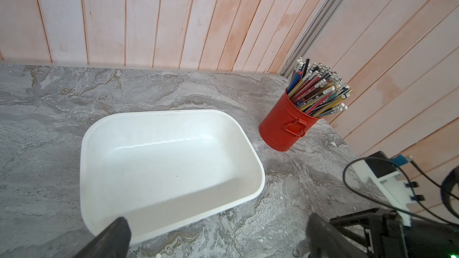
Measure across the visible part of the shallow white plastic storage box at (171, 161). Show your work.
Real span ≈ 23.7 cm
Edge pixels: (80, 194), (245, 135)
Span in the image = √((245 - 80)² + (194 - 135)²) = 175 px
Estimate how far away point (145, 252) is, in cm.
22.6
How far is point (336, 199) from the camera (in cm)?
40.4
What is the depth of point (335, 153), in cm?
51.6
